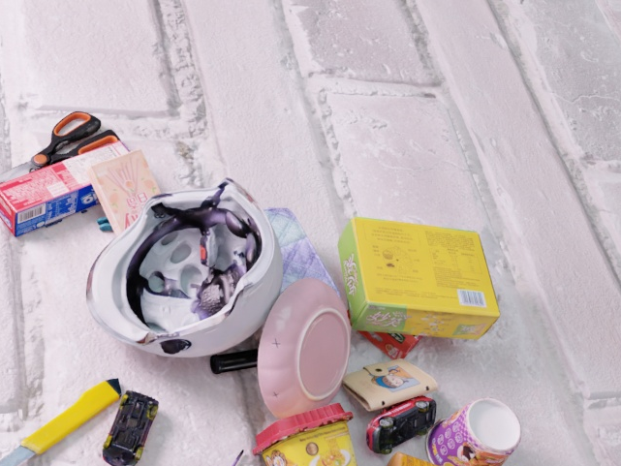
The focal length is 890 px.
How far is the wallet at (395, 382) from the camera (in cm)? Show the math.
Endpoints: (353, 397), (427, 373)
True span ≈ 10.8 cm
Apparent span = √((427 - 353)² + (397 - 373)²) = 78 px
Distance = focal length · true span / apparent span = 890 · 10.8 / 78 = 123.2 cm
